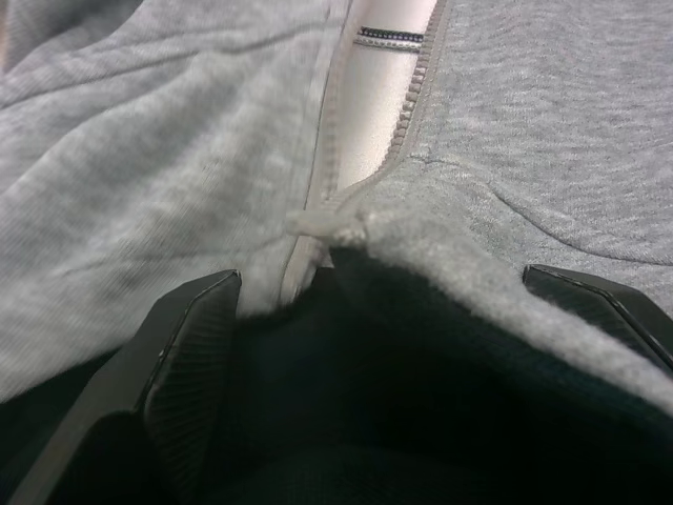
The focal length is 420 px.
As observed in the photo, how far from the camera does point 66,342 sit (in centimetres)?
8.3

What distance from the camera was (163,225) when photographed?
9.4 cm

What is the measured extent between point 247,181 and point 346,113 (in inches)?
1.40

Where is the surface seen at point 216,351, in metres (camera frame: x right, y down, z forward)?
(-0.024, 0.020, 0.082)

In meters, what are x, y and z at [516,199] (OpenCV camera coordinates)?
(0.048, -0.014, 0.109)

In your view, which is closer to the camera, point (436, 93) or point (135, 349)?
point (135, 349)

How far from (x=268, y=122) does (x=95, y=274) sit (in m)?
0.056

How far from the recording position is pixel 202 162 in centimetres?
10.2

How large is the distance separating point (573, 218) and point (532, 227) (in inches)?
0.42

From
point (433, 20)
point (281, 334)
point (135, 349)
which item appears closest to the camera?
point (135, 349)

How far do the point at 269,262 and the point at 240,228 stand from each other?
1.1cm

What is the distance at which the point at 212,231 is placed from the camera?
3.86 inches

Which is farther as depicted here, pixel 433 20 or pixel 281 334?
pixel 433 20

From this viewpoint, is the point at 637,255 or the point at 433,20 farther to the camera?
the point at 433,20

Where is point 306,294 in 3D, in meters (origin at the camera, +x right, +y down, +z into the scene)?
(-0.007, 0.010, 0.100)

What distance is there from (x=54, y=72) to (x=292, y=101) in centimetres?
5.9

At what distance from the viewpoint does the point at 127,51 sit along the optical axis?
0.103 metres

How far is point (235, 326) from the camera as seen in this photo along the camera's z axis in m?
0.095

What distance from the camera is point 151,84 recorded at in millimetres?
101

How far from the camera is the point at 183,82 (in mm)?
101

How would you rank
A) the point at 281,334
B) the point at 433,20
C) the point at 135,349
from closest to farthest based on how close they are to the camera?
the point at 135,349 < the point at 281,334 < the point at 433,20

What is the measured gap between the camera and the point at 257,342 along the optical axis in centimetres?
9.7
